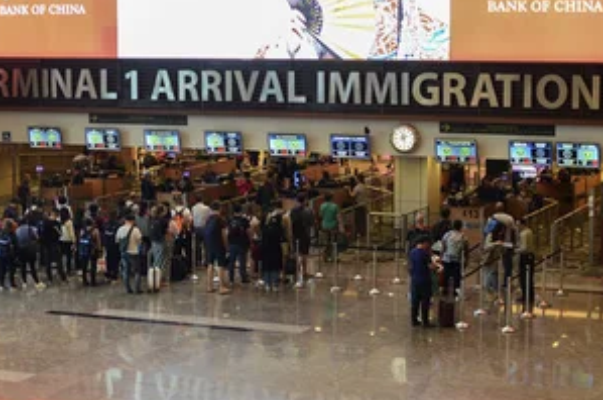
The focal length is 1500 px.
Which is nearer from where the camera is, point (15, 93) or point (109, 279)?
point (109, 279)

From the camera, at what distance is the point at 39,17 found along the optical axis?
29334 mm

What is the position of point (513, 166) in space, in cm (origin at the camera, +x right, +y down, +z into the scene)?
(456, -72, 3277)

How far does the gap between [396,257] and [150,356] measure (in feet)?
28.6

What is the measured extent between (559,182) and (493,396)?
54.1 feet

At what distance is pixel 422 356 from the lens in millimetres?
18373

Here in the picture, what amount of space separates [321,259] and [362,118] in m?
3.06

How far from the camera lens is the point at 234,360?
1816cm

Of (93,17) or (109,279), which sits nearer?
(109,279)

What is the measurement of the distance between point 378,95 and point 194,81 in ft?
11.9

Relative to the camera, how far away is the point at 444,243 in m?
21.2

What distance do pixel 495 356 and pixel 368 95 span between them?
9.93 m

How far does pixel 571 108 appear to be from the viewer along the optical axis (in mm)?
26321

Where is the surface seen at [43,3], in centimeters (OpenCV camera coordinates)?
(-509, -389, 2926)

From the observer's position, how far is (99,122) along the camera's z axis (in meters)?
29.5

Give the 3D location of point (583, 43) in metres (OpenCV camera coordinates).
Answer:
(4.78, -2.66, 25.84)

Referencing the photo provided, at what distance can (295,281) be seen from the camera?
2353cm

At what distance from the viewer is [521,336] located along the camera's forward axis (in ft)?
63.9

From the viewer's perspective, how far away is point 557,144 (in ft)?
86.6

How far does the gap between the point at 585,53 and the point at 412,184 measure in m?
4.06

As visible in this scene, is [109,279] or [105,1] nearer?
[109,279]
